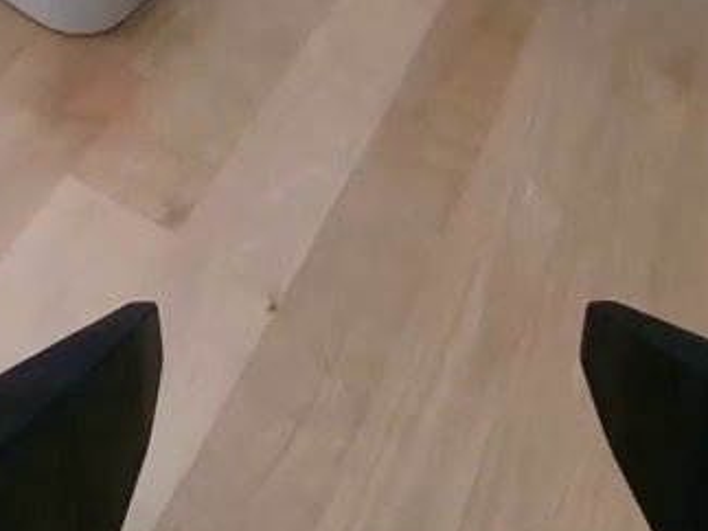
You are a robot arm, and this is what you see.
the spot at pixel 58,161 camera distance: 10.2 inches
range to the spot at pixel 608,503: 11.0 inches
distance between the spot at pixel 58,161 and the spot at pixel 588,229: 9.1 inches
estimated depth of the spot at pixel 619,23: 15.8 inches
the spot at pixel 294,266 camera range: 10.8 inches
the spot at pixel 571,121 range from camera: 14.0 inches
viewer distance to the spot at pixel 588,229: 13.0 inches
